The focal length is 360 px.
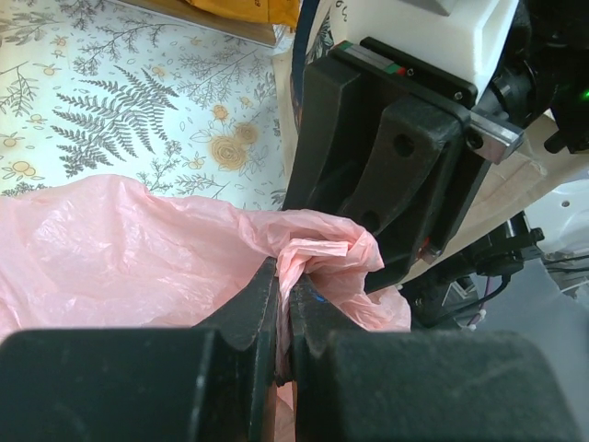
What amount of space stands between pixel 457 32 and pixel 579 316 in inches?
30.68

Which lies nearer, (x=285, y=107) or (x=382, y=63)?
(x=382, y=63)

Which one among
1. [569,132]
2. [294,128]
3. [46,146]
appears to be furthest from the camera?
[294,128]

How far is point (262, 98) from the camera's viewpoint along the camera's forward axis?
47.4 cm

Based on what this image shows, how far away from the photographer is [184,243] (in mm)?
168

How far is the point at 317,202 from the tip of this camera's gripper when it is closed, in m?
0.03

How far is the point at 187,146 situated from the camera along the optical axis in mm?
388

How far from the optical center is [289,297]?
0.361 feet

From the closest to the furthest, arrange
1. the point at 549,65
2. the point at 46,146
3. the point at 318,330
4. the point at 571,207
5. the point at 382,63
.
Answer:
the point at 318,330 → the point at 382,63 → the point at 549,65 → the point at 46,146 → the point at 571,207

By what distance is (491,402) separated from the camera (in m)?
0.03

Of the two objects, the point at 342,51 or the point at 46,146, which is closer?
the point at 342,51

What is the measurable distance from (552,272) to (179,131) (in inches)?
27.65

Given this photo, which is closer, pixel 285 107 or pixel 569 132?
pixel 569 132

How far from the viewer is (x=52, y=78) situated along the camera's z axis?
343mm

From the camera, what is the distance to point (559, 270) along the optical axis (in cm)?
66.8

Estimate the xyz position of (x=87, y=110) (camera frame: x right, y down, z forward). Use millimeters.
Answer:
(-194, -111, 348)

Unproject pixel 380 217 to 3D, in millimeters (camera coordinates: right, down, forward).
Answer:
(35, -2, 136)

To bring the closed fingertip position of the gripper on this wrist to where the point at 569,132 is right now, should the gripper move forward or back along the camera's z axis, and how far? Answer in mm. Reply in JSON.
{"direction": "forward", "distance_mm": 42}

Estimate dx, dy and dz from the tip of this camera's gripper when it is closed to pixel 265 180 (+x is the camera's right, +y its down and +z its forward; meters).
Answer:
(-0.024, -0.070, 0.274)

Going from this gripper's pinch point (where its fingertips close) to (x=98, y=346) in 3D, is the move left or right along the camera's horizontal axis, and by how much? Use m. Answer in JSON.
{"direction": "left", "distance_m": 0.016}

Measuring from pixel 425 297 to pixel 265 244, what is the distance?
0.38 metres

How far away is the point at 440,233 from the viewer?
16.7cm

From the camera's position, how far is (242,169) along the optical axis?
413mm

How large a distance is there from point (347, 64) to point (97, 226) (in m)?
0.14

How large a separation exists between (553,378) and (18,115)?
1.313 feet

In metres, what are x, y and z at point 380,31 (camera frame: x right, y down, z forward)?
(0.034, -0.070, 0.131)

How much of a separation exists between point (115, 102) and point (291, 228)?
1.034 ft
